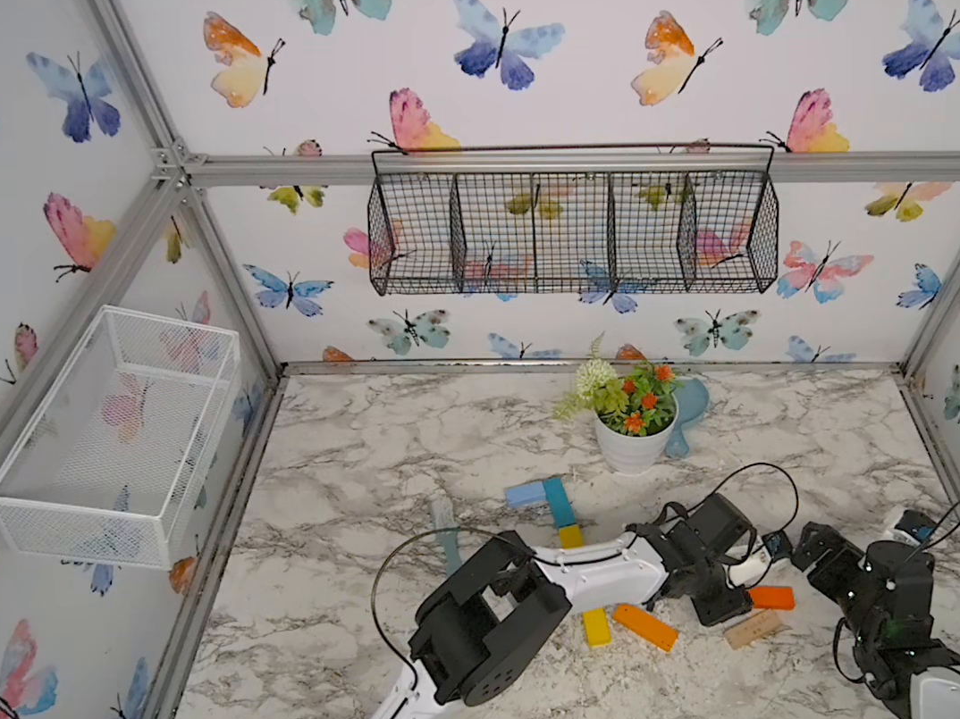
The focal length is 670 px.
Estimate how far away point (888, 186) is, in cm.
100.5
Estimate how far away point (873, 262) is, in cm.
110.7
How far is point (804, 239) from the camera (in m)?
1.085
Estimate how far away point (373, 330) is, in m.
1.217
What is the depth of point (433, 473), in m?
1.089
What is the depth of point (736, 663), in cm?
89.4
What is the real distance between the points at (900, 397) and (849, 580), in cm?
54.8
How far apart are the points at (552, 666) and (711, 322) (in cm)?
66.5
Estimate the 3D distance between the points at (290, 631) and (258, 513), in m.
0.215
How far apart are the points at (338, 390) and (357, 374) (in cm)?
5.4
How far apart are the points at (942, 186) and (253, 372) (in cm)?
118.2
